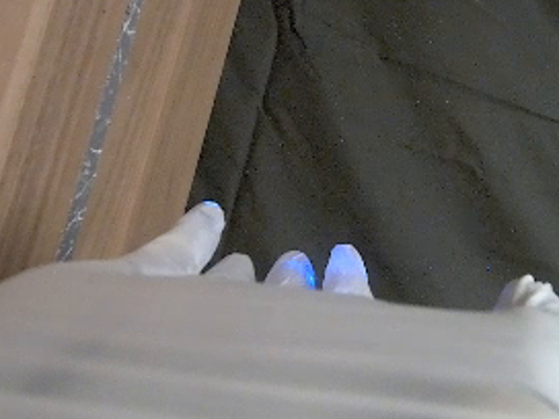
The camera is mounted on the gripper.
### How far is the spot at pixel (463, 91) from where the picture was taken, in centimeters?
54.6 centimeters.

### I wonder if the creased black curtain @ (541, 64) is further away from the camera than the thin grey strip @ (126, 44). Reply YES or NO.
YES.

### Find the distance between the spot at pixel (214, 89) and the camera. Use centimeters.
51.1 centimeters.

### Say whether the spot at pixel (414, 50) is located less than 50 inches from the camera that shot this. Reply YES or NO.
YES.

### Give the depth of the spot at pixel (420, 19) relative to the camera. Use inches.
21.8 inches.

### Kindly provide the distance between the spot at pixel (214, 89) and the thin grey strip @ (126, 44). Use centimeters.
24.5 centimeters.

